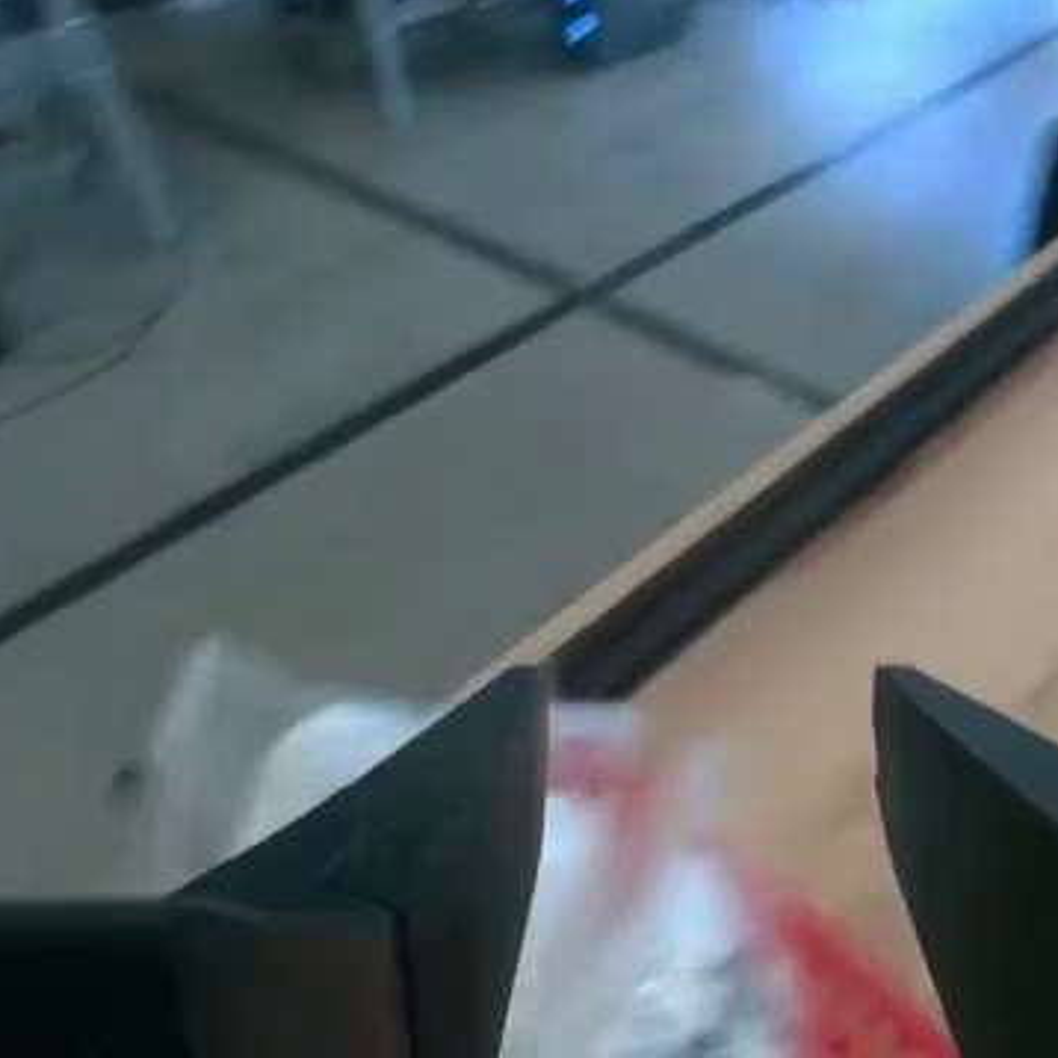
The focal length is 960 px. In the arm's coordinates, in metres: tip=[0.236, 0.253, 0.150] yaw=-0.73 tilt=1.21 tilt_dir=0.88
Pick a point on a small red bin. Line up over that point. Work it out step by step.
Small red bin: pixel (787, 947)
Going straight down, the gripper lands at: (757, 1039)
Offset right in the image ≈ 0.008 m
Offset up in the image ≈ 0.023 m
Image right, in the arm's axes = (cos(yaw), sin(yaw)) = (cos(-0.73), sin(-0.73)) = (0.745, -0.667)
Image up, in the arm's axes = (-sin(yaw), cos(yaw)) = (0.667, 0.745)
Move = offset right × image right + offset up × image up = 0.008 × (0.745, -0.667) + 0.023 × (0.667, 0.745) = (0.021, 0.012) m
Target = tip + move = (0.236, 0.253) + (0.021, 0.012) = (0.257, 0.265) m
Length of the move = √(0.021² + 0.012²) = 0.024 m
Lined up before the move (within 0.02 m)? 0.024 ≥ 0.02, so no
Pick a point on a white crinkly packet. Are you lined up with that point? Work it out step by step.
White crinkly packet: pixel (279, 766)
Going straight down, the gripper lands at: (757, 1039)
Offset right in the image ≈ -0.084 m
Offset up in the image ≈ 0.037 m
Image right, in the arm's axes = (cos(yaw), sin(yaw)) = (cos(-0.73), sin(-0.73)) = (0.745, -0.667)
Image up, in the arm's axes = (-sin(yaw), cos(yaw)) = (0.667, 0.745)
Move = offset right × image right + offset up × image up = -0.084 × (0.745, -0.667) + 0.037 × (0.667, 0.745) = (-0.038, 0.084) m
Target = tip + move = (0.236, 0.253) + (-0.038, 0.084) = (0.198, 0.337) m
Length of the move = √((-0.038)² + 0.084²) = 0.092 m
Lined up (within 0.02 m)? 0.092 ≥ 0.02, so no
